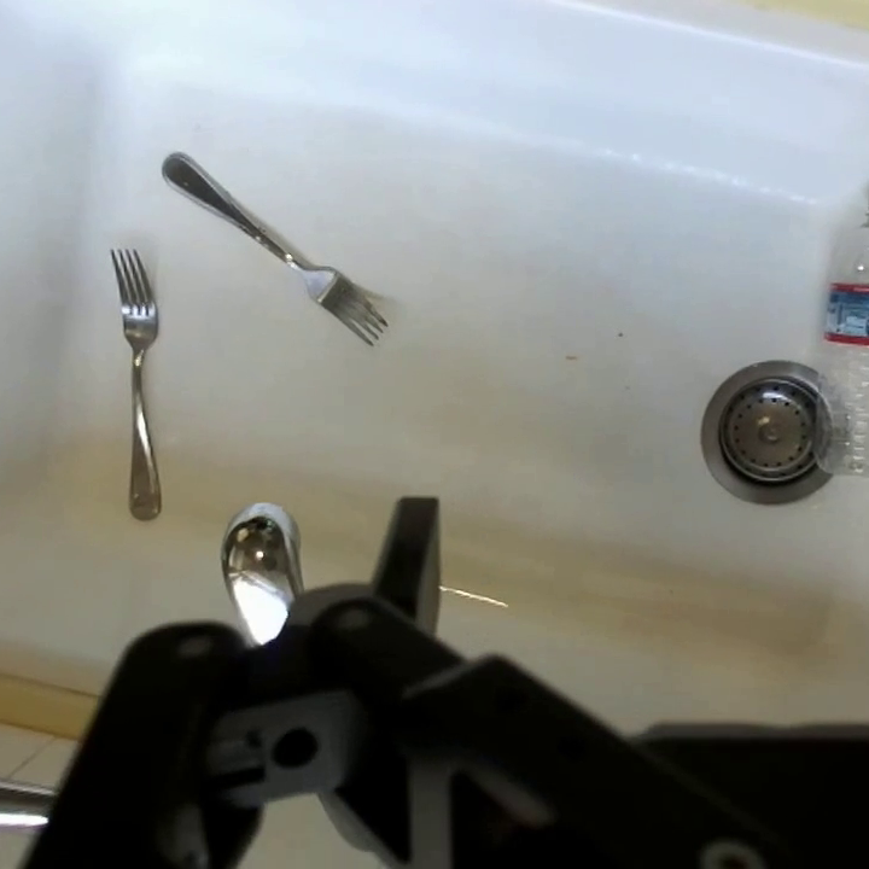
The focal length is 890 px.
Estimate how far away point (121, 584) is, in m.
0.666
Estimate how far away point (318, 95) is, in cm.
66.3
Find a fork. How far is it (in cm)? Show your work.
Location: (334, 291)
Edge pixels: (167, 158), (384, 331)
Apparent size = √((384 - 167)² + (331 - 158)²) = 278 px
Physical size ≈ 20.9 cm
Depth = focal length × physical size / apparent size = 890 × 20.9 / 278 = 66.9 cm
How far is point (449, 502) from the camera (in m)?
0.715
